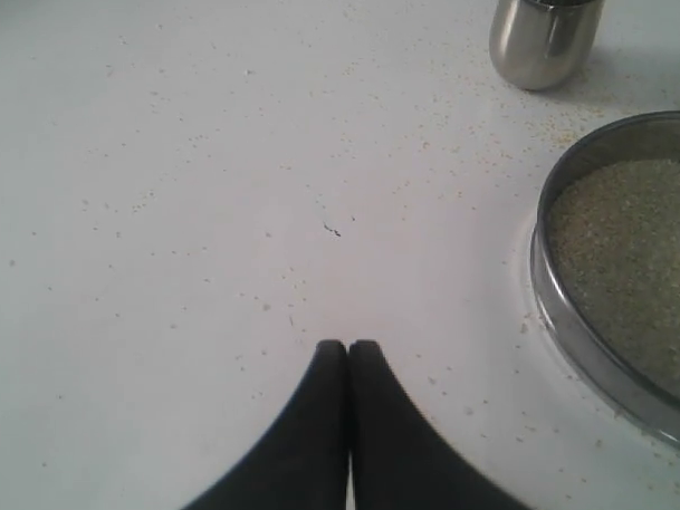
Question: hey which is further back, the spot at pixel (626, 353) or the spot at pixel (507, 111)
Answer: The spot at pixel (507, 111)

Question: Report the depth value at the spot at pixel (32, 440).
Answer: 292 mm

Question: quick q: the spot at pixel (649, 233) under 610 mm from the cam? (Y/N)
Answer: Y

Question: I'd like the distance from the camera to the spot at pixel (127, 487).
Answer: 277 mm

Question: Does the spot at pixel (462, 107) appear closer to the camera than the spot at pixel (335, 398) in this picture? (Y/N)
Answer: N

